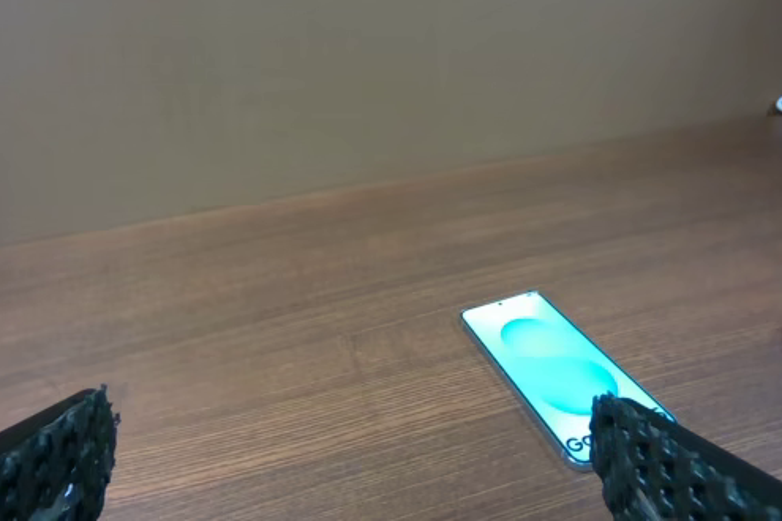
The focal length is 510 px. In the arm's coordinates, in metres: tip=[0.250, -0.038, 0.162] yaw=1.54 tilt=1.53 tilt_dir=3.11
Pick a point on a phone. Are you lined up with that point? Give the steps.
Phone: pixel (560, 371)
Spot straight below the gripper: below the picture
Gap right in the picture ≈ 0.113 m
Gap up in the picture ≈ 0.181 m
Picture right, in the arm's axes = (cos(yaw), sin(yaw)) = (cos(1.54), sin(1.54)) = (0.031, 1.000)
Picture up, in the arm's axes = (-sin(yaw), cos(yaw)) = (-1.000, 0.031)
Move = gap right × picture right + gap up × picture up = 0.113 × (0.031, 1.000) + 0.181 × (-1.000, 0.031) = (-0.177, 0.119) m
New position = tip + move = (0.250, -0.038) + (-0.177, 0.119) = (0.073, 0.081) m
Distance to move = √((-0.177)² + 0.119²) = 0.213 m
Lined up (within 0.02 m)? 0.213 ≥ 0.02, so no
